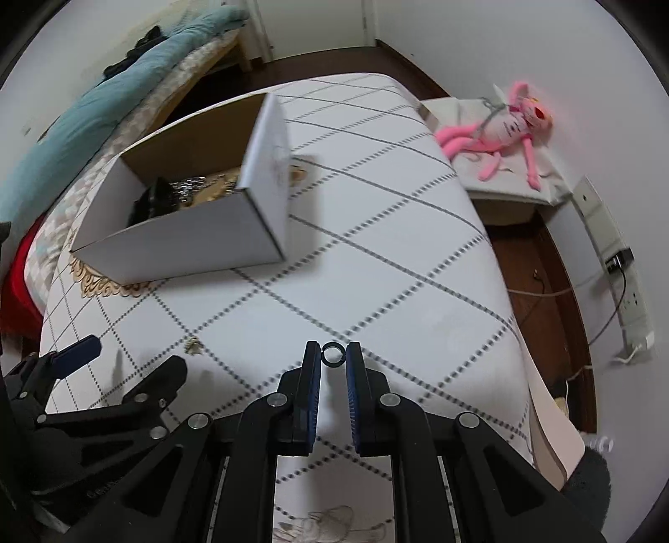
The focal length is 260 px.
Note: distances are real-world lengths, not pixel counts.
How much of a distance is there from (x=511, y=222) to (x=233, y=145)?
0.676m

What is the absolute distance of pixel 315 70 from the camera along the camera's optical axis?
125.9 cm

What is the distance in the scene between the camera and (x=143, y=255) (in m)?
0.147

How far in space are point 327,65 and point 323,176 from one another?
1.774 meters

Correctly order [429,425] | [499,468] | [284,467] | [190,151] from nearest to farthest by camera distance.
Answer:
[499,468], [429,425], [284,467], [190,151]

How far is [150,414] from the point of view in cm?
8.5

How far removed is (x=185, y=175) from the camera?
21.9 cm

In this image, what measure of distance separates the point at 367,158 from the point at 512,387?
0.209 meters

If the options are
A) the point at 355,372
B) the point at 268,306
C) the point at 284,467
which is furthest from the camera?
the point at 268,306

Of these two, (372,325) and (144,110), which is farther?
(144,110)

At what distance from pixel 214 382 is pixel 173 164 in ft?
0.690

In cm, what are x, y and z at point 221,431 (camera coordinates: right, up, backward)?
(-3.5, -4.7, -6.7)

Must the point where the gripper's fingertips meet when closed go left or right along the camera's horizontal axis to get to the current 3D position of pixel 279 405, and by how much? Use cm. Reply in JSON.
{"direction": "left", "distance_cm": 1.8}

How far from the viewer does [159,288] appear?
0.181m

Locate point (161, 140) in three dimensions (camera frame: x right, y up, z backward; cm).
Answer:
(-16.1, 13.4, -17.4)

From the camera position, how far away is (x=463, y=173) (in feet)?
1.619

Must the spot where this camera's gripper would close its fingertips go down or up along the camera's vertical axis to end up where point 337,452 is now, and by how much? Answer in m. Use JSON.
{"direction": "down", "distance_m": 0.058}

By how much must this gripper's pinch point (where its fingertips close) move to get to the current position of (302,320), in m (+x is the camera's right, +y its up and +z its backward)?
(-0.019, 0.014, -0.027)

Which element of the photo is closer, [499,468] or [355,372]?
[499,468]

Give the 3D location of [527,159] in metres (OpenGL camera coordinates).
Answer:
(0.501, 0.320, -0.462)

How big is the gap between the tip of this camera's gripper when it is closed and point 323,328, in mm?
26

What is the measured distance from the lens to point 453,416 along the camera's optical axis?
0.394ft

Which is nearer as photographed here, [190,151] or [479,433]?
[479,433]

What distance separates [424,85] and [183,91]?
3.926 ft

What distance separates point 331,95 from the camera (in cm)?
26.6

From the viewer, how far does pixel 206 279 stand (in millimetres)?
177

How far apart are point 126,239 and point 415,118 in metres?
0.286
